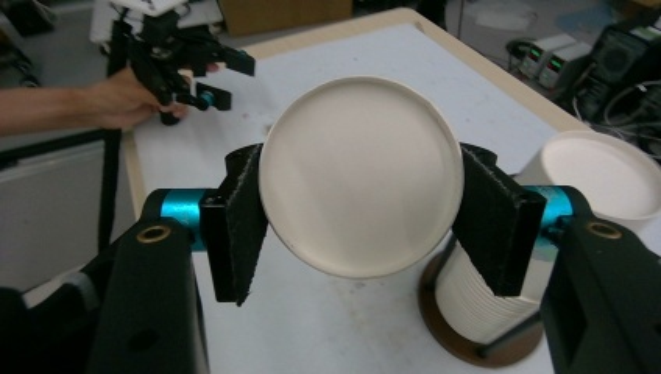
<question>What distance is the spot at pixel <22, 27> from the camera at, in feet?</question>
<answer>~6.7 feet</answer>
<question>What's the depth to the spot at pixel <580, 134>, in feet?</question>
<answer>~0.6 feet</answer>
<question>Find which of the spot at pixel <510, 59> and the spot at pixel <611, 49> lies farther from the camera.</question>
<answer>the spot at pixel <510, 59></answer>
